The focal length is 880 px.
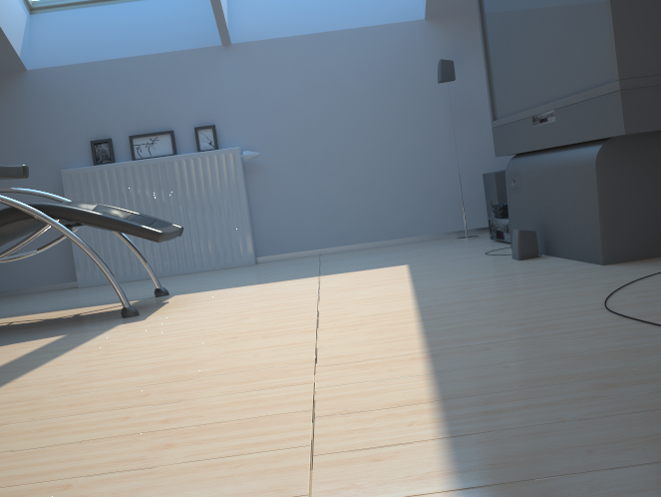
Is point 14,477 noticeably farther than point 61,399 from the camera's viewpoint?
No

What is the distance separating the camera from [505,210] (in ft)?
16.6

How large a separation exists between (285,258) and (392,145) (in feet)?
3.51

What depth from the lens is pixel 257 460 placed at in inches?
58.6

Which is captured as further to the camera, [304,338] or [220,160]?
[220,160]

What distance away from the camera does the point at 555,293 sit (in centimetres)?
289

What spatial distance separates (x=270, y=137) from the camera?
6.04 metres

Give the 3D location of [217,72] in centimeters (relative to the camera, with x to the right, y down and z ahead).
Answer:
(-77, -120, 601)

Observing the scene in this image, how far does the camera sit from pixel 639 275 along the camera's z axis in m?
3.05

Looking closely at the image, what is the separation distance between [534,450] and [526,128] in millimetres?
3130

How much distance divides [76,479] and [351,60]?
483 cm

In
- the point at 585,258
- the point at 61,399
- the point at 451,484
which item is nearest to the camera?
the point at 451,484

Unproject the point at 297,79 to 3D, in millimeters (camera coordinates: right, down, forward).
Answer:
(-224, -1152, 6016)

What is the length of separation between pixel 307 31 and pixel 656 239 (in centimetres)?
325

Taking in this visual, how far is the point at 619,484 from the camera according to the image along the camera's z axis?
1160mm

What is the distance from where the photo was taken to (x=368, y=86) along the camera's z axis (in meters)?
6.02

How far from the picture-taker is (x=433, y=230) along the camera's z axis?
6091 mm

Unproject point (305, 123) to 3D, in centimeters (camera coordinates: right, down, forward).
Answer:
(-17, -86, 604)

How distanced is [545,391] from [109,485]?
2.66ft

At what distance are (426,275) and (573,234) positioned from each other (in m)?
0.66

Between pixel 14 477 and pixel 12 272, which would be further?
pixel 12 272

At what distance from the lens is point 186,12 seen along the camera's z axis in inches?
242

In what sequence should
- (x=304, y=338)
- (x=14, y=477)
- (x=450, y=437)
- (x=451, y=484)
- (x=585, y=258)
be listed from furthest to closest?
(x=585, y=258)
(x=304, y=338)
(x=14, y=477)
(x=450, y=437)
(x=451, y=484)
